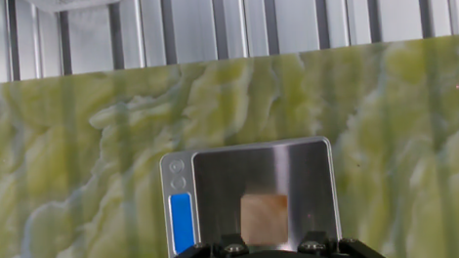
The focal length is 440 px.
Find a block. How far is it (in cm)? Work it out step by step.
Pixel: (265, 217)
Endpoints: (240, 220), (287, 220)
Apparent size = 287 − 240 = 47 px
Physical size ≈ 3.1 cm
Distance from the camera = focal length × physical size ÷ apparent size = 440 × 3.1 ÷ 47 = 29.0 cm
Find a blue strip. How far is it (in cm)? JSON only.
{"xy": [182, 222], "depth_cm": 32.4}
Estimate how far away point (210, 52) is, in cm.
34.2
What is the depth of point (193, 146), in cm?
33.8
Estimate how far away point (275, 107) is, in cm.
34.0
